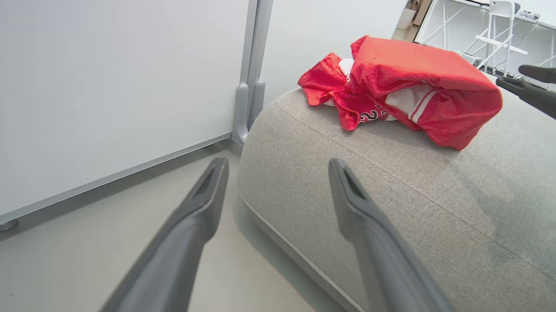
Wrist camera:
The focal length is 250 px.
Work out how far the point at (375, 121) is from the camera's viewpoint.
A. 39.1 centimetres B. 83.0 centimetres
A

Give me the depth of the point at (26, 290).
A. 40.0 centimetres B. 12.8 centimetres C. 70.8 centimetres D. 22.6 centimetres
A

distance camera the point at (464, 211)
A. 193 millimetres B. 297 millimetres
B

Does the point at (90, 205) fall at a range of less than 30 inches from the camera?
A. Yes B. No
A

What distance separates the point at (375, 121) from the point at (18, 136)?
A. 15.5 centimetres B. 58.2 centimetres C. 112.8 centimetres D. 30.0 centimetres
B

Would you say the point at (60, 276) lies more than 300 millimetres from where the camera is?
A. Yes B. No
A

